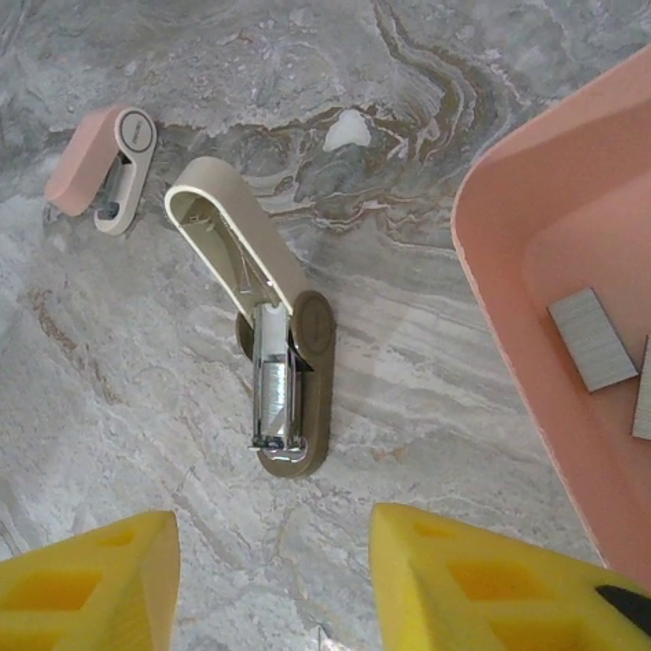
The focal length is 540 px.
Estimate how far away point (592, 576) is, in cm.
6.5
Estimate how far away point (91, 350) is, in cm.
28.8
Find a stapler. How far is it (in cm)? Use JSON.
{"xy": [278, 371], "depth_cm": 18.9}
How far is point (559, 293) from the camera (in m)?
0.154
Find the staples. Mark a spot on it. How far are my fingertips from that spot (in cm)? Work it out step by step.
Where the fingertips would meet: at (274, 533), depth ≈ 9.3 cm
Staples: at (592, 339), depth ≈ 14.2 cm
Forward = object depth − fingertip depth = 14.2 − 9.3 = 4.9 cm
Right of the fingertips ≈ 8.5 cm
Down from the fingertips ≈ -3.3 cm
Total distance = √(forward² + right² + down²) = √(4.9² + 8.5² + (-3.3)²) = 10.4 cm
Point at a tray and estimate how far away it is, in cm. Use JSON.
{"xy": [514, 315], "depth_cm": 13.7}
